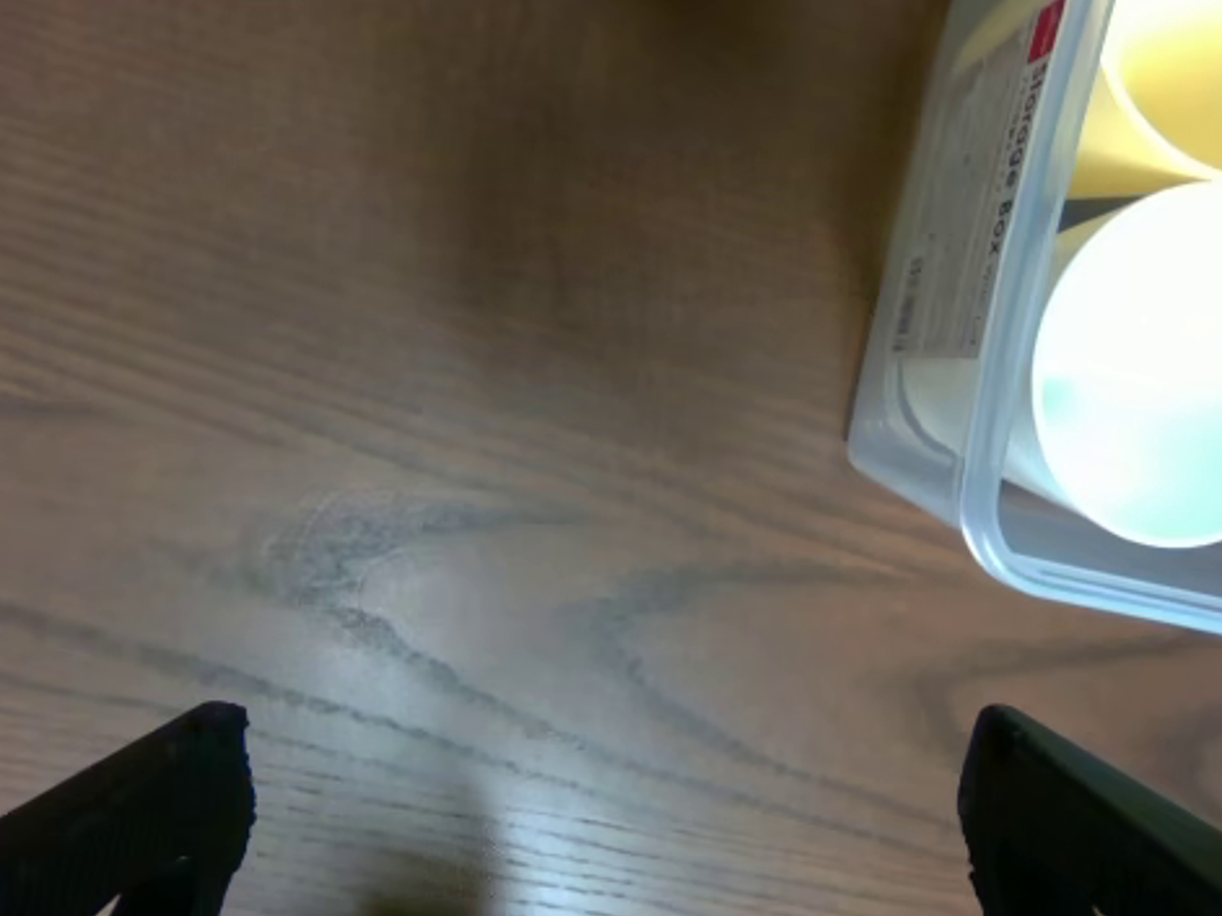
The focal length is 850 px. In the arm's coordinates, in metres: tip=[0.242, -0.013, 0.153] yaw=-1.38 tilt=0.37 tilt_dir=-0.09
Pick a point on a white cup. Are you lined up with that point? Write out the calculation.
White cup: at (1197, 346)
Where the gripper would land: (534, 515)
Offset right in the image ~ 0.144 m
Offset up in the image ~ 0.051 m
Image right, in the arm's axes = (cos(yaw), sin(yaw)) = (cos(-1.38), sin(-1.38)) = (0.190, -0.982)
Image up, in the arm's axes = (-sin(yaw), cos(yaw)) = (0.982, 0.190)
Move = offset right * image right + offset up * image up = 0.144 * (0.190, -0.982) + 0.051 * (0.982, 0.190) = (0.077, -0.132) m
Target = tip + move = (0.242, -0.013) + (0.077, -0.132) = (0.319, -0.145) m
Distance to move = sqrt(0.077**2 + (-0.132)**2) = 0.153 m
Lined up (within 0.02 m)? 0.153 >= 0.02, so no
